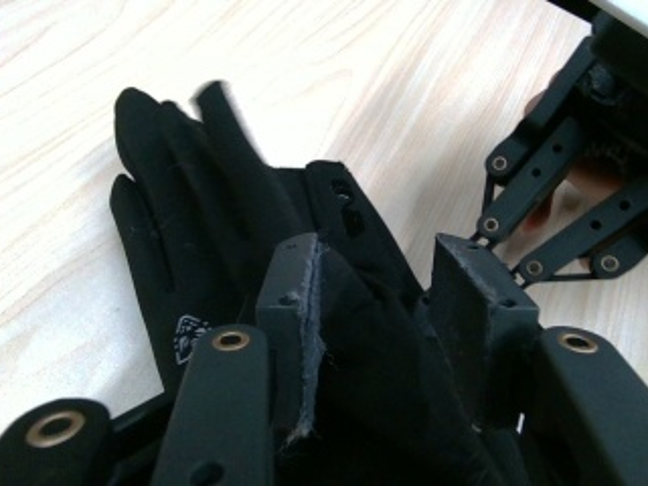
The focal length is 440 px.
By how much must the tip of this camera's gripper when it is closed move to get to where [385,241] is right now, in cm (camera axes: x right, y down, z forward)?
(1.4, -0.7, 8.2)

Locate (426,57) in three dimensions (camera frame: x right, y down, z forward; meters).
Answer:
(0.069, -0.125, 0.294)

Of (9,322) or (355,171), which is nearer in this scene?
(9,322)

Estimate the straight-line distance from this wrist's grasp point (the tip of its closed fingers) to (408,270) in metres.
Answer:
0.077

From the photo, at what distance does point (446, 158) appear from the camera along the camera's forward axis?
9.67 inches

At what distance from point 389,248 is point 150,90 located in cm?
14.6

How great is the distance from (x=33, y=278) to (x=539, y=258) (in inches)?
7.26

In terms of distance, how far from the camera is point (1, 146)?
0.191 metres

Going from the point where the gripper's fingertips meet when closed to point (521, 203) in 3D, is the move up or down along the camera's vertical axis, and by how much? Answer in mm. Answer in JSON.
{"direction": "up", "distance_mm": 21}

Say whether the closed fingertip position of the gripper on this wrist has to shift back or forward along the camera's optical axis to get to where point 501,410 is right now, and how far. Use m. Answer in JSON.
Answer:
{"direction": "back", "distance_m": 0.036}

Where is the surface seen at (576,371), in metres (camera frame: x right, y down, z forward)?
(0.036, 0.018, 0.061)

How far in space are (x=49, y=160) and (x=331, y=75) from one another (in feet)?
0.511

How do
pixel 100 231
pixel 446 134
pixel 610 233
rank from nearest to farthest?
pixel 610 233 < pixel 100 231 < pixel 446 134

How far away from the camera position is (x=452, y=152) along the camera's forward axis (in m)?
0.249

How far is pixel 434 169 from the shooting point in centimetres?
24.0

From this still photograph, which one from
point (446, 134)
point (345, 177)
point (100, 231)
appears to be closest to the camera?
point (100, 231)

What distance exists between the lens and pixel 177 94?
228mm

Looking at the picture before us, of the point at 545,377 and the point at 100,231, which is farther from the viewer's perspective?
the point at 100,231

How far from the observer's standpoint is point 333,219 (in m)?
0.195

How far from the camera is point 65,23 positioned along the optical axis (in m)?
0.237

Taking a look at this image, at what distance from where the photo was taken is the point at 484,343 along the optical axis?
2.91 inches

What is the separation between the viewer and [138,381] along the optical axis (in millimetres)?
155

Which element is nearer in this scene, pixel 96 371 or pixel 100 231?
pixel 96 371

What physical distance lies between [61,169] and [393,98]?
18.1cm

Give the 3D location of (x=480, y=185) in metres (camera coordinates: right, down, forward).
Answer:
(0.087, -0.032, 0.241)
